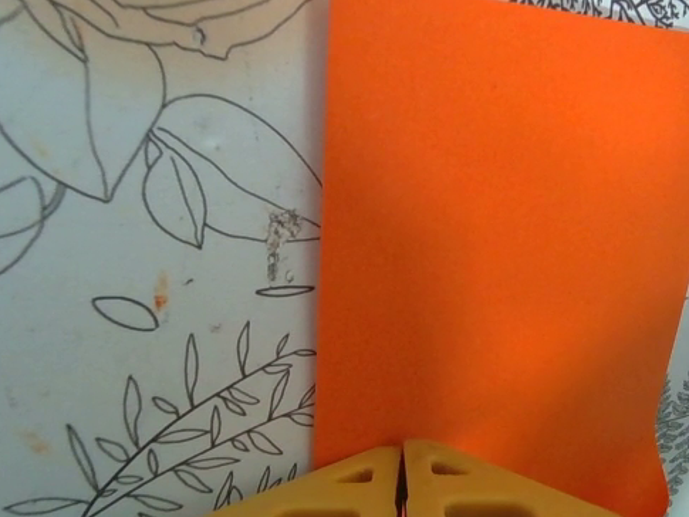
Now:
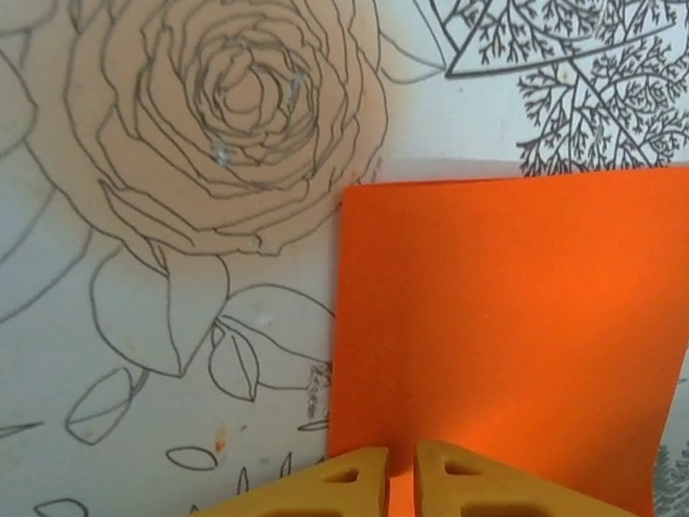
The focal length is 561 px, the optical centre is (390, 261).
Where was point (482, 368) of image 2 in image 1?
[470, 245]
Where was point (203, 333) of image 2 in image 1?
[134, 147]
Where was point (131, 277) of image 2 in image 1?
[36, 54]
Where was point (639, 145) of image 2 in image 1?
[637, 5]
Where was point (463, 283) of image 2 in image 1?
[446, 134]
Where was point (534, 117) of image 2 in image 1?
out of view
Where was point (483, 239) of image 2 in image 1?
[468, 82]
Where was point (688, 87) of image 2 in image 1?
out of view
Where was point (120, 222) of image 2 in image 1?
out of view
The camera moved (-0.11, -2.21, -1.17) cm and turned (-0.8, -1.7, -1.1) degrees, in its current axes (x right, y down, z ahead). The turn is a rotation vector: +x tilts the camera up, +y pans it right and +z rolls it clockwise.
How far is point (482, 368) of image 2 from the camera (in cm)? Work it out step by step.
Match in image 1: (470, 245)
Lens distortion: small
With the camera's turn undone = (470, 245) rotated by (0.8, 1.7, 1.1) degrees = (487, 239)
Shift in y = 239 − 368 = -129 px
Pixels from centre = 239 − 261 = -22 px
Depth = (focal length × move down − pixels from centre × move ahead) ÷ shift = (561 × (-2.21) − (-22) × (-1.17)) ÷ (-129) = (-1239.81 − 25.74) ÷ (-129) = -1265.55 ÷ (-129) = 9.8 cm
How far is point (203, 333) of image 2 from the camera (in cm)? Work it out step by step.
Match in image 1: (134, 147)
Lens distortion: small
With the camera's turn undone = (134, 147) rotated by (0.8, 1.7, 1.1) degrees = (155, 136)
Shift in y = 136 − 333 = -197 px
Pixels from centre = 136 − 261 = -125 px
Depth = (focal length × move down − pixels from centre × move ahead) ÷ shift = (561 × (-2.21) − (-125) × (-1.17)) ÷ (-197) = (-1239.81 − 146.25) ÷ (-197) = -1386.06 ÷ (-197) = 7.0 cm
